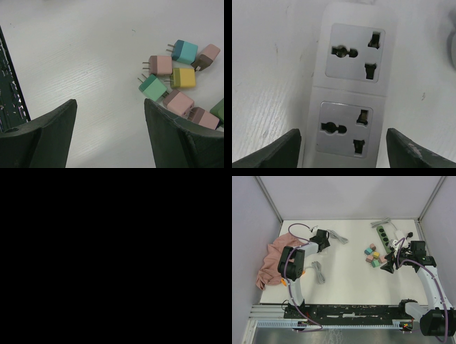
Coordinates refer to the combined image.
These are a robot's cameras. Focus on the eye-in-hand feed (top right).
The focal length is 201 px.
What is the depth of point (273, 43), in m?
0.152
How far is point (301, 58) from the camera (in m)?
0.155
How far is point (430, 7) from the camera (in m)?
0.163
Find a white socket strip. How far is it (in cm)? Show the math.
Position in the image: (352, 91)
Edges: (308, 108), (382, 118)
Size in pixels = sqrt((382 - 308)^2 + (118 - 108)^2) = 75 px
Physical size: about 4.9 cm
Depth = focal length * physical size / size in pixels = 201 * 4.9 / 75 = 13.1 cm
